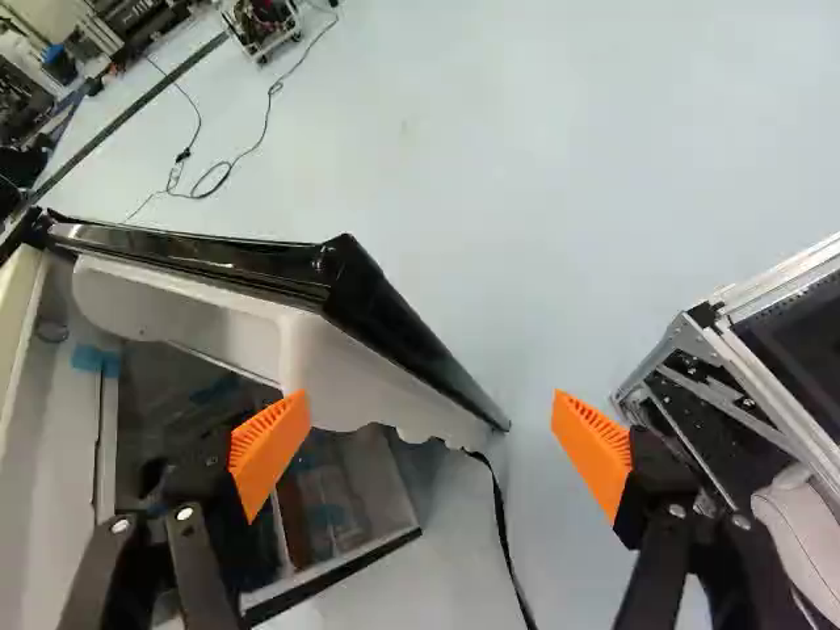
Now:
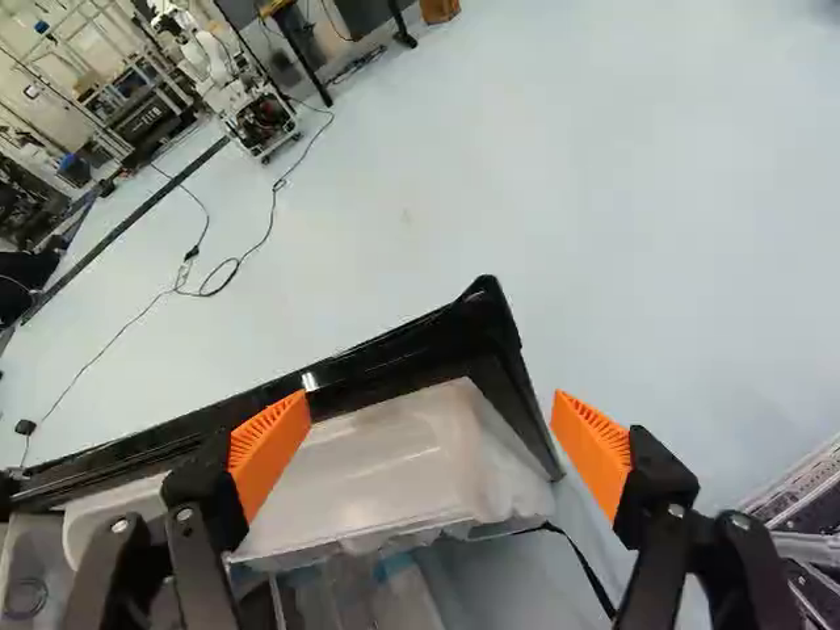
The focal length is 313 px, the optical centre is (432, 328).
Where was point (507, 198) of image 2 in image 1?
[504, 116]
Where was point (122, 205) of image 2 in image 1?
[111, 104]
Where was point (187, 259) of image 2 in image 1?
[178, 161]
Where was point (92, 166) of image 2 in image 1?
[79, 60]
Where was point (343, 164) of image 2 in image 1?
[343, 70]
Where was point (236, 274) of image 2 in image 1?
[228, 178]
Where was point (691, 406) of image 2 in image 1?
[630, 310]
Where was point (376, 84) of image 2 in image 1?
out of view
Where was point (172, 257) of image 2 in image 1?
[163, 160]
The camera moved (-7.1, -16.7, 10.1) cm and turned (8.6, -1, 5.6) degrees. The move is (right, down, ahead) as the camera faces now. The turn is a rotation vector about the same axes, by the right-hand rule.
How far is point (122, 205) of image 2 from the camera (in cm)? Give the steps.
In image 1: (111, 104)
Lens distortion: too large to triangulate
Depth by eye ≈ 378.5 cm
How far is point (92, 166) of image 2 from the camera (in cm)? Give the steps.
In image 1: (79, 60)
Lens distortion: too large to triangulate
Depth by eye ≈ 469.1 cm
